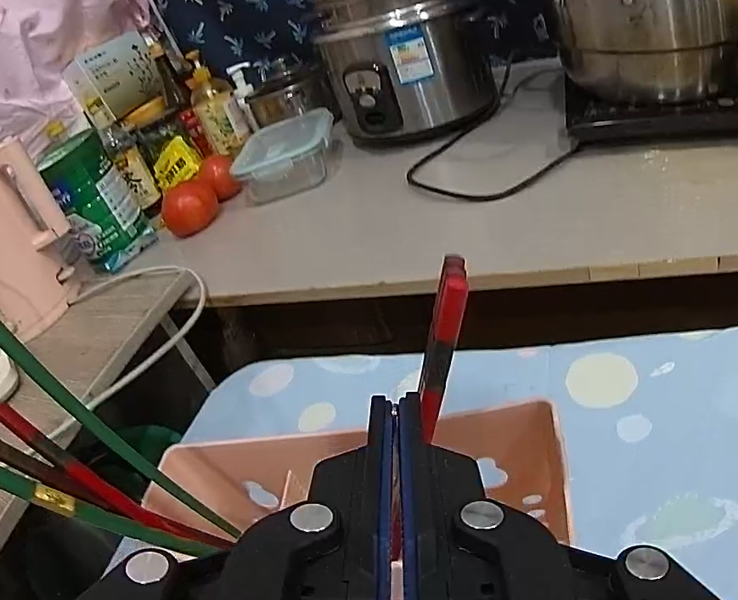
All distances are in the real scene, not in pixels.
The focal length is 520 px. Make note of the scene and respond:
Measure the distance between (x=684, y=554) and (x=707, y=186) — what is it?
367 mm

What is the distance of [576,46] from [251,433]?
0.549m

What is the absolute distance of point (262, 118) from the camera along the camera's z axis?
94.5 centimetres

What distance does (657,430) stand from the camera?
1.005 feet

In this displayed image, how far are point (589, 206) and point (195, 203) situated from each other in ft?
1.788

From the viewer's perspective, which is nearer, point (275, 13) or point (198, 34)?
point (275, 13)

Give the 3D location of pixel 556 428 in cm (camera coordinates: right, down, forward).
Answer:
(6.9, 4.8, 18.3)

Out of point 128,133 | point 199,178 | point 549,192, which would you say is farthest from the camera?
point 128,133

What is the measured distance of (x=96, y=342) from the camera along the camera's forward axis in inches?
21.53

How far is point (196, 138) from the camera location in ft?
3.037

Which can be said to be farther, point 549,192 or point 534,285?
point 549,192

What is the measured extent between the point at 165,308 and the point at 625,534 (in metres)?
0.512

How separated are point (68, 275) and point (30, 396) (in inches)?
8.35

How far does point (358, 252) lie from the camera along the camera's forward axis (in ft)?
1.822

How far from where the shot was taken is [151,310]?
1.827 feet

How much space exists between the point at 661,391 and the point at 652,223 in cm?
17.6

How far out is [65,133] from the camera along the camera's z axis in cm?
84.2

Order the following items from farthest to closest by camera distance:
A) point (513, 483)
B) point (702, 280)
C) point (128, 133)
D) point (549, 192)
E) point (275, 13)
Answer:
point (275, 13)
point (128, 133)
point (549, 192)
point (702, 280)
point (513, 483)

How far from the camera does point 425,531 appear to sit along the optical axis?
3.09 inches

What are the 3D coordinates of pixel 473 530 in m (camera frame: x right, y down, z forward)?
(0.016, 0.036, 0.074)

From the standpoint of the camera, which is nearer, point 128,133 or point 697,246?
point 697,246

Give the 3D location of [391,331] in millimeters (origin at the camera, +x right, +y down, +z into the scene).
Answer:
(26, 36, 613)

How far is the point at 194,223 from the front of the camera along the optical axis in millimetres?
749
